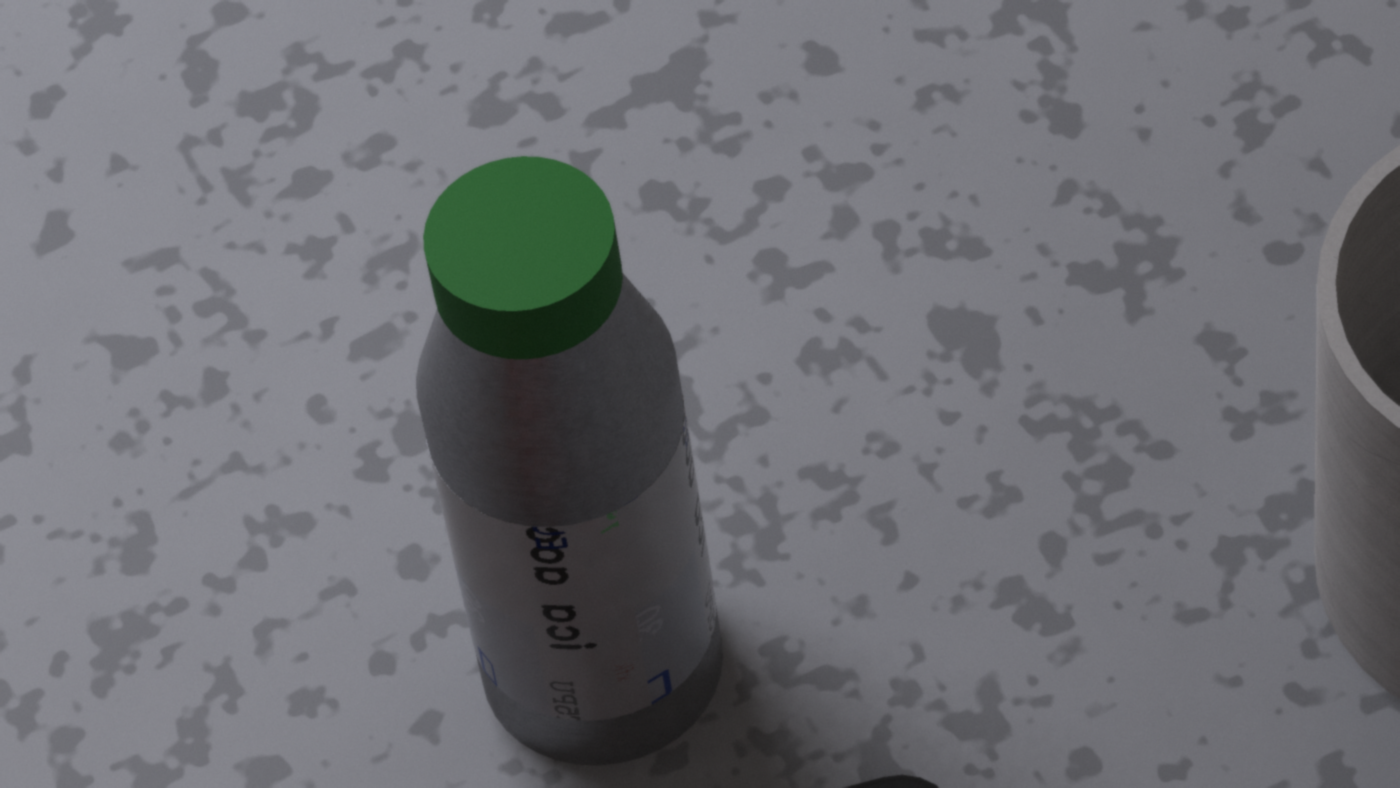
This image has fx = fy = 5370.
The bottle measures 1.6 in across.
